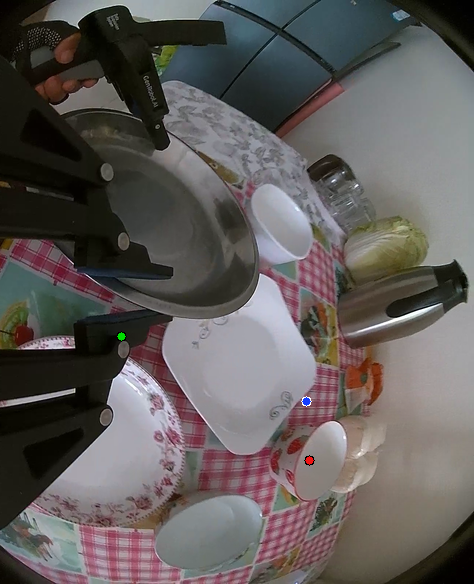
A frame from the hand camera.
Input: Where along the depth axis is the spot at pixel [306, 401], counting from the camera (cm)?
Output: 28.5 cm, roughly.
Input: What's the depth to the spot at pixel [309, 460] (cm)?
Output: The depth is 22.9 cm.
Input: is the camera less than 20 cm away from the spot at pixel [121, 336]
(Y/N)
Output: Y.
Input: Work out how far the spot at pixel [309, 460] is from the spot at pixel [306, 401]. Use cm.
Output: They're about 9.2 cm apart.
